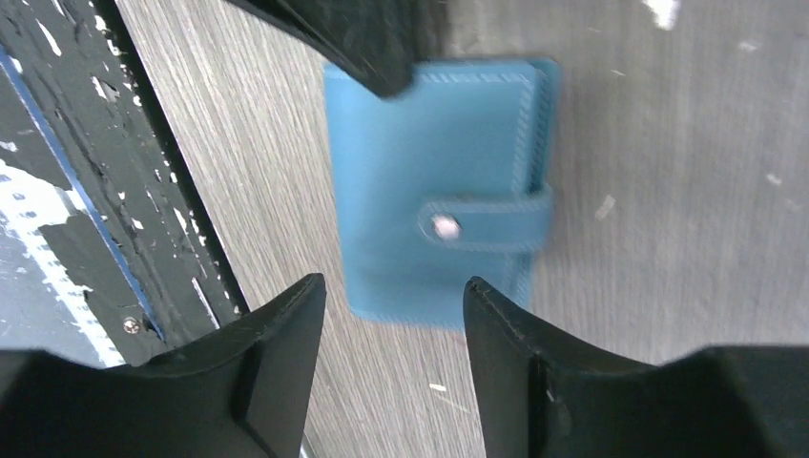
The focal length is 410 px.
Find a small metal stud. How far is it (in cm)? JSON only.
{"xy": [445, 224], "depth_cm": 13.7}
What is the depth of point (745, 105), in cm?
12.6
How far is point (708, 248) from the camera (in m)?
0.149
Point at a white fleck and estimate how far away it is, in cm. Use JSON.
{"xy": [46, 32], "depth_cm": 17.4}
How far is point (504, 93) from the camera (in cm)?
11.7
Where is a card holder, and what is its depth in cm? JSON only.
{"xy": [442, 148], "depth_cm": 12.9}
